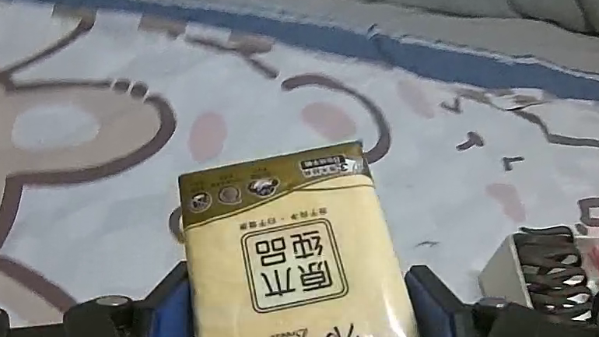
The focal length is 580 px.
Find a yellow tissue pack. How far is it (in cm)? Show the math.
Position in the image: (303, 315)
Edge pixels: (195, 314), (400, 275)
Size in pixels = √((400 − 195)² + (314 − 275)²) = 209 px
Physical size ≈ 4.6 cm
Distance = focal length × physical size ÷ size in pixels = 580 × 4.6 ÷ 209 = 12.8 cm
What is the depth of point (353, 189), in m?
0.137
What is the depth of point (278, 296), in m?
0.124
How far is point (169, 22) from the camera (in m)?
0.499
